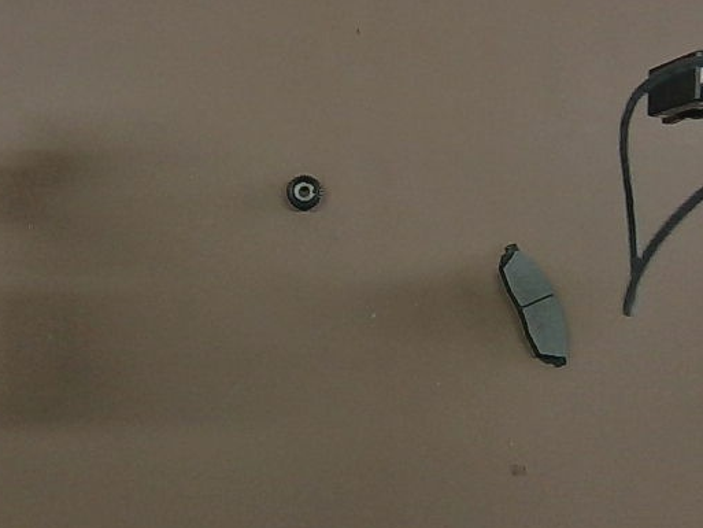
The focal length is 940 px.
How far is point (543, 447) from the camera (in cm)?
85.4
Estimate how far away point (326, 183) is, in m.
0.885
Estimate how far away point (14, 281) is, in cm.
86.5
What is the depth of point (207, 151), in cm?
88.6
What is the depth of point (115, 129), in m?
0.889
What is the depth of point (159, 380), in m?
0.856
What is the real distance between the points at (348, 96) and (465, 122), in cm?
11.4
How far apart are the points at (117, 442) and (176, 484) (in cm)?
6.6
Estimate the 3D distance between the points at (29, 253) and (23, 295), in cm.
3.9
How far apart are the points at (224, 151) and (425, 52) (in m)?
0.214
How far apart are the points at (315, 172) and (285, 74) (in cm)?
9.8
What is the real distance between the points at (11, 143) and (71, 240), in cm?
11.0
